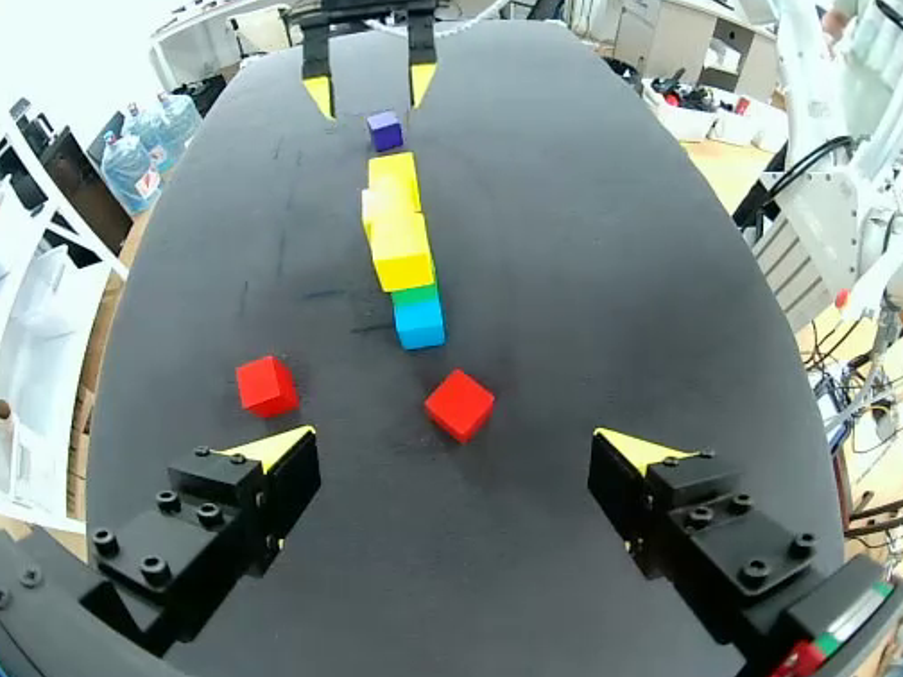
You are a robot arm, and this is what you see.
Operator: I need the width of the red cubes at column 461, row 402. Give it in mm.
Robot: 34 mm, roughly.
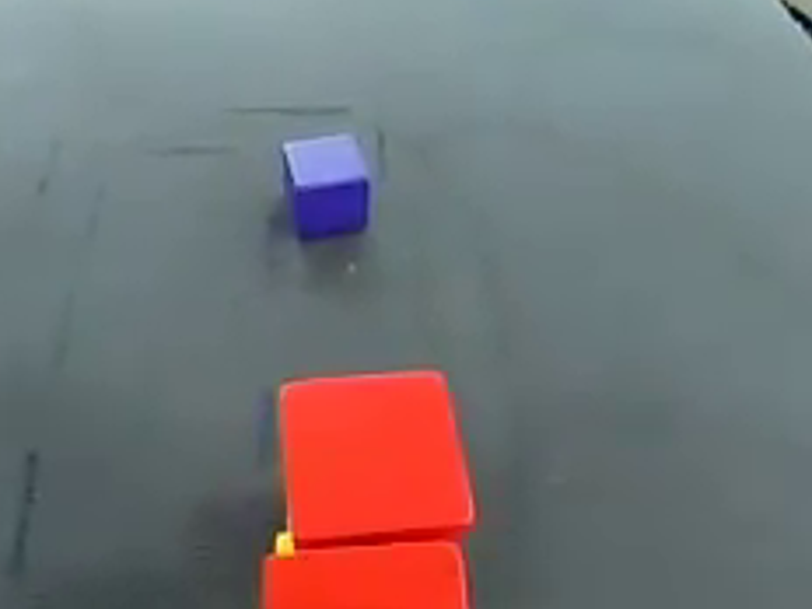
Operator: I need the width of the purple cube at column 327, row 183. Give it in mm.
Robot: 34 mm, roughly.
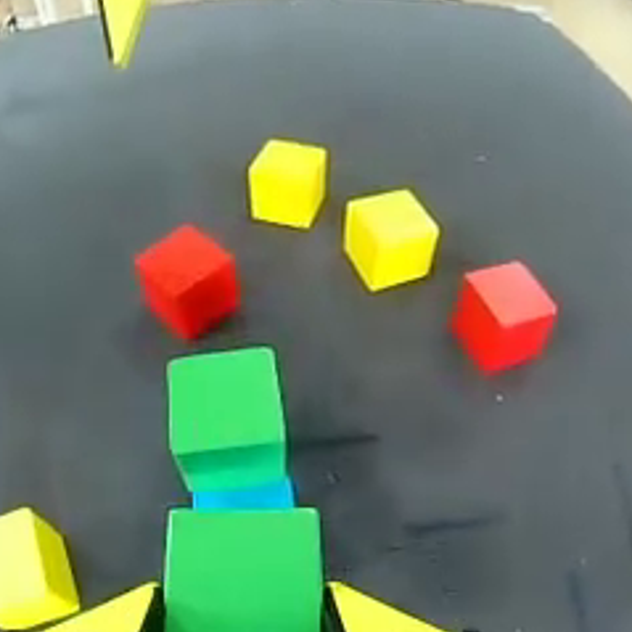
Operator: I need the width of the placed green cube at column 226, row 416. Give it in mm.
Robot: 30 mm, roughly.
